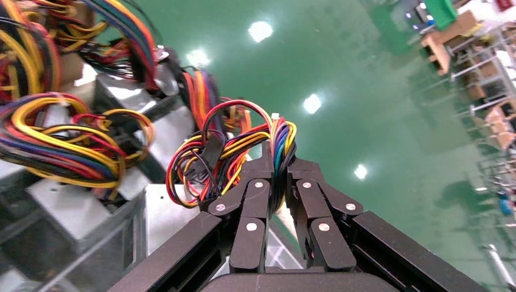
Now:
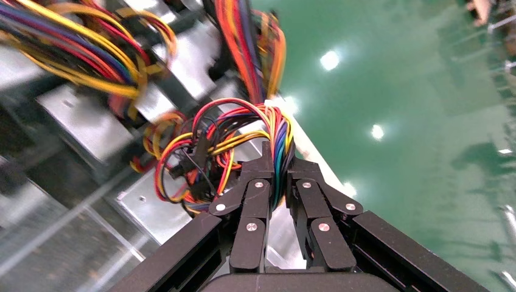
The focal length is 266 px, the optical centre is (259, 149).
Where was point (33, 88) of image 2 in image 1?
[23, 179]
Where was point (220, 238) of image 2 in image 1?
on the gripper
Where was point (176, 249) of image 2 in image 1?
on the gripper
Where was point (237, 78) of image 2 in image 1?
hidden
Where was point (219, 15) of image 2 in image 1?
[192, 103]
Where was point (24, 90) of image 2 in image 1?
[13, 180]
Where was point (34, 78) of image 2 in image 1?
[24, 172]
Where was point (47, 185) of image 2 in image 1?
[23, 258]
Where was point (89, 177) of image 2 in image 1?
[66, 246]
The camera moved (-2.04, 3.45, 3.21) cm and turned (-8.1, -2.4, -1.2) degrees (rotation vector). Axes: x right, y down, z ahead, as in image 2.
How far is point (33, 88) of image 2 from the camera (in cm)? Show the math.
In image 1: (23, 179)
Lens distortion: small
With the camera's turn undone = (23, 179) rotated by (8.1, 2.4, 1.2) degrees = (43, 136)
Parallax in y = 136 - 88 = 48 px
Pixels from centre = 136 - 149 = -13 px
Depth = (focal length * move down - pixels from centre * move ahead) / parallax = (266 * 3.45 - (-13) * 3.21) / 48 = (917.7 - (-41.73)) / 48 = 959.43 / 48 = 20.0 cm
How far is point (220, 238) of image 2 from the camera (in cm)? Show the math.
In image 1: it moves with the camera, so can't triangulate
Depth by eye: about 9.5 cm
